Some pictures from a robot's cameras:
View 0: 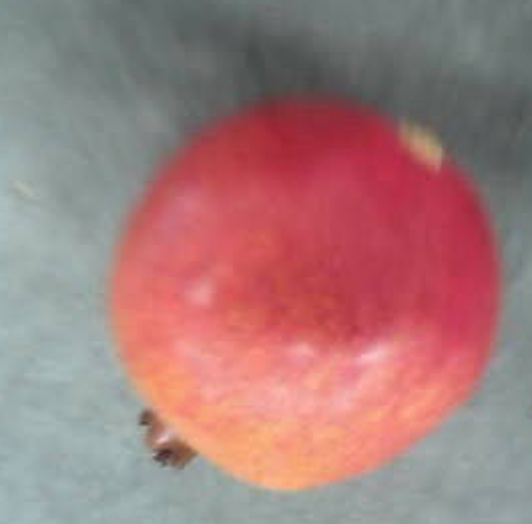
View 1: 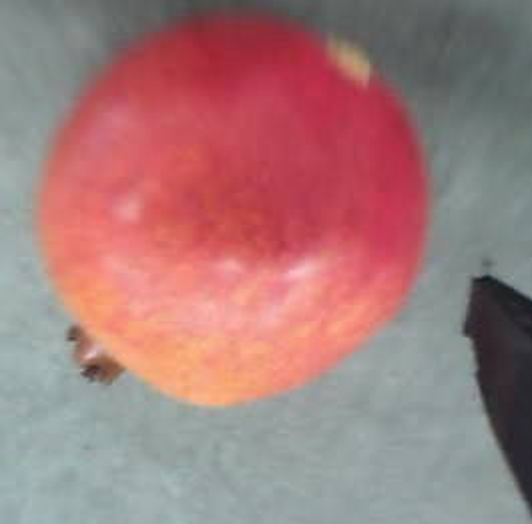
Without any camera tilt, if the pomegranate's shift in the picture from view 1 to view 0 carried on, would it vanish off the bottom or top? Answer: bottom
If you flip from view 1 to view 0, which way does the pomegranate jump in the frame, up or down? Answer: down
